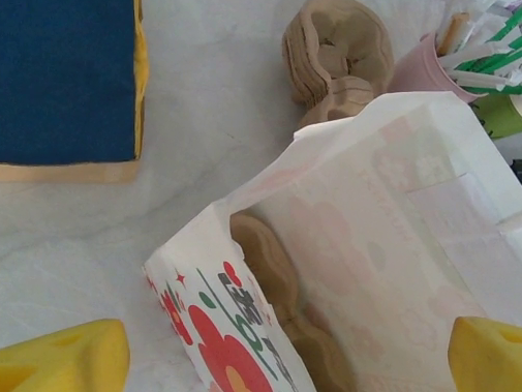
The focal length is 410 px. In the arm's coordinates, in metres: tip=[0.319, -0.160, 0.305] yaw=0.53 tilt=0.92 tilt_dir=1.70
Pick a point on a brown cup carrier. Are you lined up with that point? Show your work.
Brown cup carrier: pixel (300, 320)
Spot straight below the gripper: (129, 343)
Error right in the picture ≈ 0.137 m
Error up in the picture ≈ 0.018 m
Picture right, in the arm's axes = (cos(yaw), sin(yaw)) = (cos(0.53), sin(0.53)) = (0.863, 0.506)
Picture up, in the arm's axes = (-sin(yaw), cos(yaw)) = (-0.506, 0.863)
Move = error right × picture right + error up × picture up = 0.137 × (0.863, 0.506) + 0.018 × (-0.506, 0.863) = (0.109, 0.085) m
Target = tip + move = (0.319, -0.160) + (0.109, 0.085) = (0.428, -0.075) m
Length of the move = √(0.109² + 0.085²) = 0.138 m
Lined up (within 0.02 m)? 0.138 ≥ 0.02, so no
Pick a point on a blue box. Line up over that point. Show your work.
Blue box: pixel (47, 51)
Spot straight below the gripper: (129, 343)
Error right in the picture ≈ -0.098 m
Error up in the picture ≈ 0.225 m
Picture right, in the arm's axes = (cos(yaw), sin(yaw)) = (cos(0.53), sin(0.53)) = (0.863, 0.506)
Picture up, in the arm's axes = (-sin(yaw), cos(yaw)) = (-0.506, 0.863)
Move = error right × picture right + error up × picture up = -0.098 × (0.863, 0.506) + 0.225 × (-0.506, 0.863) = (-0.198, 0.145) m
Target = tip + move = (0.319, -0.160) + (-0.198, 0.145) = (0.121, -0.015) m
Length of the move = √((-0.198)² + 0.145²) = 0.245 m
Lined up to begin with (within 0.02 m)? 0.245 ≥ 0.02, so no
